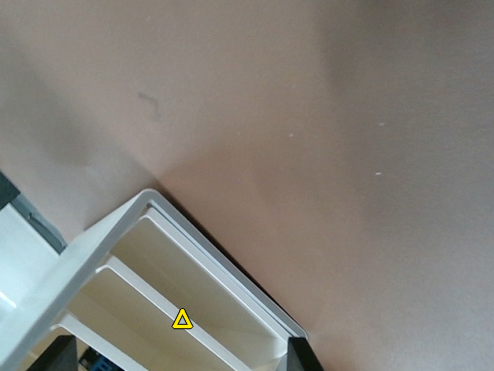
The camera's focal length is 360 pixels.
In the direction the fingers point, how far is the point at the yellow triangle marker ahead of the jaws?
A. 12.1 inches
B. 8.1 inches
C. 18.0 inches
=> B.
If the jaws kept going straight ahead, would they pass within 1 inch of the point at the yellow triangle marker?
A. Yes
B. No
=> B.
